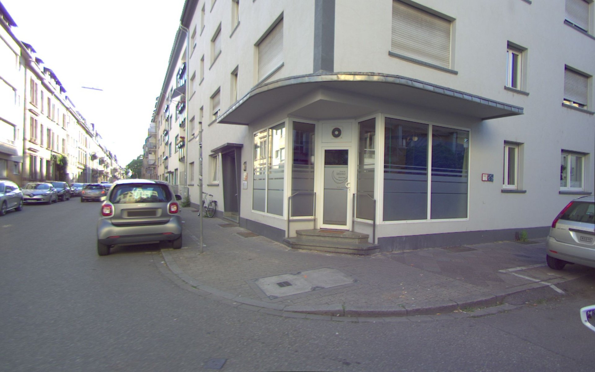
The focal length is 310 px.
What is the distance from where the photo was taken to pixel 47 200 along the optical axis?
67.7 feet

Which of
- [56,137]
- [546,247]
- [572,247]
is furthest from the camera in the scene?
[56,137]

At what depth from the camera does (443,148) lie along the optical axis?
7965mm

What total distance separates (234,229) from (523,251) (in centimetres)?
770

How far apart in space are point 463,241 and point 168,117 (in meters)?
31.9

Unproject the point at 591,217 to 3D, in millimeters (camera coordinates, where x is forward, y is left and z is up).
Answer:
(5232, -4996, -477)

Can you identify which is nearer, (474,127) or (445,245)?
(445,245)

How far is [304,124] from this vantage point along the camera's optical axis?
29.3 feet

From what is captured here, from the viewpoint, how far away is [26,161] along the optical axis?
2790cm

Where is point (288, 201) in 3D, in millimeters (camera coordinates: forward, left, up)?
(7509, 270, -300)

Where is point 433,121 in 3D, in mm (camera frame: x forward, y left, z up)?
(7561, -3313, 1577)

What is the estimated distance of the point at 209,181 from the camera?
50.4ft

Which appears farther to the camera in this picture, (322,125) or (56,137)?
(56,137)

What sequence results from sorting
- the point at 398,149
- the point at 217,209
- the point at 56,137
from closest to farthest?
1. the point at 398,149
2. the point at 217,209
3. the point at 56,137

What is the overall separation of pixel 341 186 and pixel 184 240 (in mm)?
4279

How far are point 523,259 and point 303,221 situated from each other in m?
4.82

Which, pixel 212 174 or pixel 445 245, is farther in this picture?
pixel 212 174

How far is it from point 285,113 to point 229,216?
5845 mm

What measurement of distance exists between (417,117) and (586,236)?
3845 mm

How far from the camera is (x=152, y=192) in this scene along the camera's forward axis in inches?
259

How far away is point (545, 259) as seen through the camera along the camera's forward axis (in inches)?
236

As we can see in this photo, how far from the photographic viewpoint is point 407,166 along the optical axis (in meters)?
7.49

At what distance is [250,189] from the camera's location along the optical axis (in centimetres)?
955
